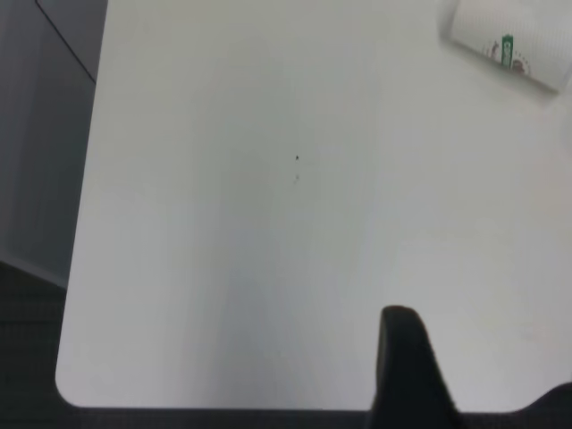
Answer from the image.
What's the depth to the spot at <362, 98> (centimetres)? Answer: 56.5 centimetres
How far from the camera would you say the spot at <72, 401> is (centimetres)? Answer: 48.7 centimetres
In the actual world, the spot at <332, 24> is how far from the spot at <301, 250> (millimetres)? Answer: 259 millimetres
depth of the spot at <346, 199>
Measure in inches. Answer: 20.8 inches
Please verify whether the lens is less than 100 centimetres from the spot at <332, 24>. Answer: Yes
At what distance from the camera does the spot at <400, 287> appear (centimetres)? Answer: 49.6 centimetres
